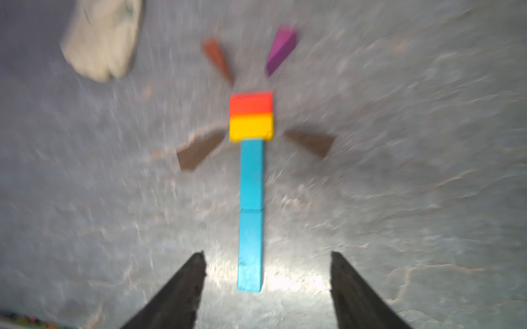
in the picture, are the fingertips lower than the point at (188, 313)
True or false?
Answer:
False
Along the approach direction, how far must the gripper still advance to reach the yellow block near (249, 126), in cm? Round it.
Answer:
19 centimetres
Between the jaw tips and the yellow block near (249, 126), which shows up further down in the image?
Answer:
The jaw tips
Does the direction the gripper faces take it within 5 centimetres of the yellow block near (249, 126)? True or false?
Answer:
True
